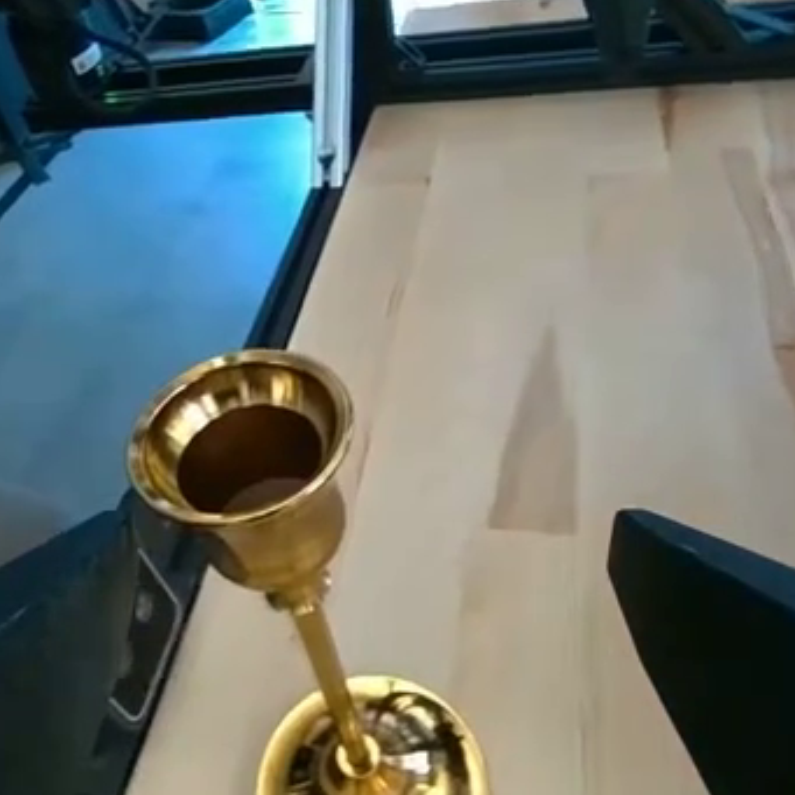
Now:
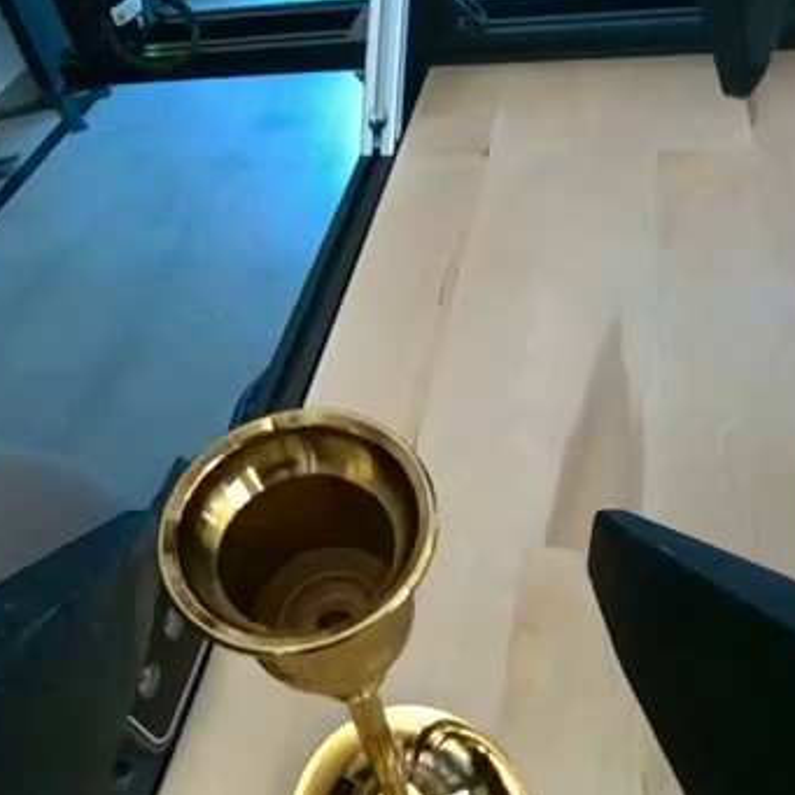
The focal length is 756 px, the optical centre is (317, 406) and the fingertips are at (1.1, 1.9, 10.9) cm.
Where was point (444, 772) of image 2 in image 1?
[405, 733]
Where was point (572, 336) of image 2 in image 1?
[510, 343]
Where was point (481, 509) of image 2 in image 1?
[431, 498]
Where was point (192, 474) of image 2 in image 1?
[158, 397]
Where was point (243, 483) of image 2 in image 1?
[200, 408]
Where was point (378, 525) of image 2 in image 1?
[312, 452]
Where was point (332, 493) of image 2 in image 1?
[274, 426]
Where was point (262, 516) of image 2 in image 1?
[217, 446]
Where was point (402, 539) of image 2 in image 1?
[326, 439]
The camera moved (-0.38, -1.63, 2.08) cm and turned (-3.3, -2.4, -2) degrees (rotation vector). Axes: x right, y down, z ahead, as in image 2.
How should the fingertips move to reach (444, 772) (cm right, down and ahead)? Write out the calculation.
In image 1: (405, 733)
Lens distortion: small
Corrected for the turn = (405, 733) rotated by (3.3, 2.4, 2) degrees = (424, 687)
Disparity in y = 687 - 772 = -85 px
Pixels from centre = 687 - 406 = 281 px
Depth = (focal length · move down - pixels from centre · move ahead) / disparity = (756 · (-1.63) - 281 · 2.08) / (-85) = (-1232.28 - 584.48) / (-85) = -1816.76 / (-85) = 21.4 cm
Right of the camera = (x - centre x) · depth / focal length = (444 - 317) · 21.4 / 756 = 3.6 cm
Down from the camera = (y - centre y) · depth / focal length = (772 - 406) · 21.4 / 756 = 10.4 cm
From the fingertips = (right, down, depth) - fingertips = (3.6, 10.4, 21.4) - (1.1, 1.9, 10.9) = (2.5, 8.5, 10.5) cm
If I closed now, would that point be between the fingertips? no
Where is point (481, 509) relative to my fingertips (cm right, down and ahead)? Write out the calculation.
In image 1: (431, 498)
Lens distortion: small
Corrected for the turn = (431, 498) rotated by (3.3, 2.4, 2) degrees = (460, 459)
Disparity in y = 459 - 509 = -50 px
Pixels from centre = 459 - 406 = 53 px
Depth = (focal length · move down - pixels from centre · move ahead) / disparity = (756 · (-1.63) - 53 · 2.08) / (-50) = (-1232.28 - 110.24) / (-50) = -1342.52 / (-50) = 26.9 cm
Right of the camera = (x - centre x) · depth / focal length = (481 - 317) · 26.9 / 756 = 5.8 cm
Down from the camera = (y - centre y) · depth / focal length = (509 - 406) · 26.9 / 756 = 3.7 cm
From the fingertips = (right, down, depth) - fingertips = (5.8, 3.7, 26.9) - (1.1, 1.9, 10.9) = (4.7, 1.8, 16.0) cm
If I closed now, would that point be between the fingertips? no
